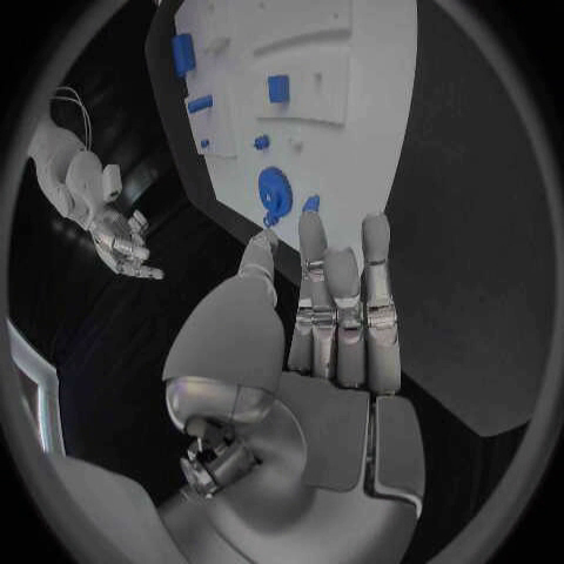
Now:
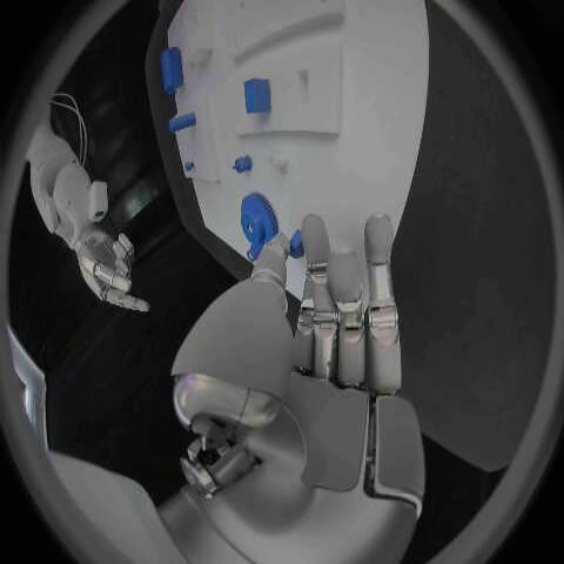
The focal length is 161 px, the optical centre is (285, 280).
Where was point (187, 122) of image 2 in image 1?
[203, 104]
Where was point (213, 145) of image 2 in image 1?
[231, 125]
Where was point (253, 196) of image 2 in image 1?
[271, 170]
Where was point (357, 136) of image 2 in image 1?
[359, 127]
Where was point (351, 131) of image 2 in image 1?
[355, 122]
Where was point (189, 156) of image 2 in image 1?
[204, 135]
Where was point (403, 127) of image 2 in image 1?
[394, 122]
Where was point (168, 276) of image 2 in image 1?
[176, 252]
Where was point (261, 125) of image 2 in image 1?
[280, 111]
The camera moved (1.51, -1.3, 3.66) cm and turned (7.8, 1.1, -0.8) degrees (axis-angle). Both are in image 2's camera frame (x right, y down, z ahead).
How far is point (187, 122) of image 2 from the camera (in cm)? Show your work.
Same point in image 1: (203, 104)
Lens distortion: too large to triangulate
Depth ~ 15.3 cm
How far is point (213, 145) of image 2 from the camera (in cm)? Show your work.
Same point in image 1: (231, 125)
Lens distortion: too large to triangulate
Depth ~ 17.9 cm
